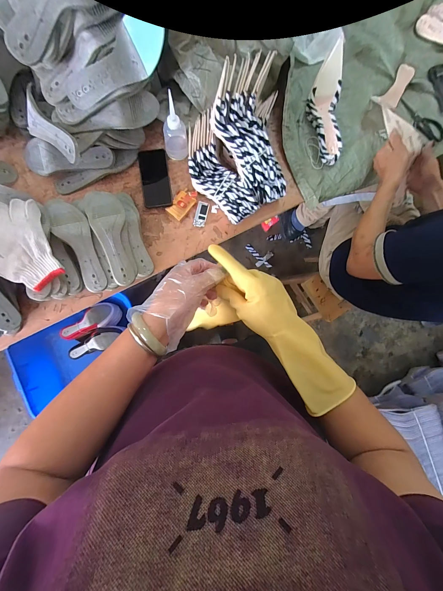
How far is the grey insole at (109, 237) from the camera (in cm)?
59.7
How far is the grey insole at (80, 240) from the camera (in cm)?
59.7
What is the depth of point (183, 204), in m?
0.671
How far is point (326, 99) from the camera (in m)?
0.614
